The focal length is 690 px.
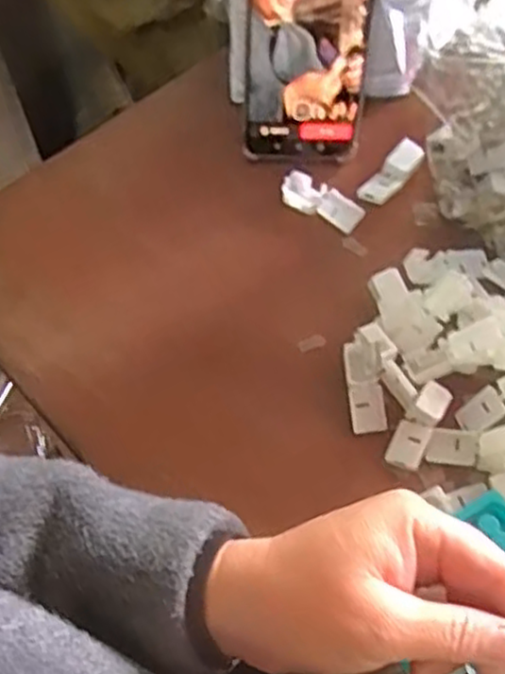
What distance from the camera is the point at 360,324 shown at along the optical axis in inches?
17.85

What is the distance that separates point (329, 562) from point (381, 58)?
415 millimetres

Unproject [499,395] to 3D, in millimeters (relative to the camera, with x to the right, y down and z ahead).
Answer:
(143, 38, 415)

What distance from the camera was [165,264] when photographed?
0.486 m

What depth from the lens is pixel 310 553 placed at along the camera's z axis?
23.8cm

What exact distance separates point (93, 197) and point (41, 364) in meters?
0.133

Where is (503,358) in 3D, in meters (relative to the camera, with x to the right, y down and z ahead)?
(0.145, 0.018, 0.419)

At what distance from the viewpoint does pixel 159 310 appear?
1.512 feet

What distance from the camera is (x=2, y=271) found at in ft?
1.593

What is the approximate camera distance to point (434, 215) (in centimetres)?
51.9

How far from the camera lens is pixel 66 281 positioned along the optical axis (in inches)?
18.50

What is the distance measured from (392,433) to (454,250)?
0.141 meters

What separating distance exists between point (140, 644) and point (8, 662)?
2.49 inches

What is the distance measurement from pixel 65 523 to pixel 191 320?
208mm

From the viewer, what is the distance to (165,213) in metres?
0.515

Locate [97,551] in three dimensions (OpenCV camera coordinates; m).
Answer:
(-0.060, 0.083, 0.254)

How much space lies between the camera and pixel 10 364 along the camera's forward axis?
448mm
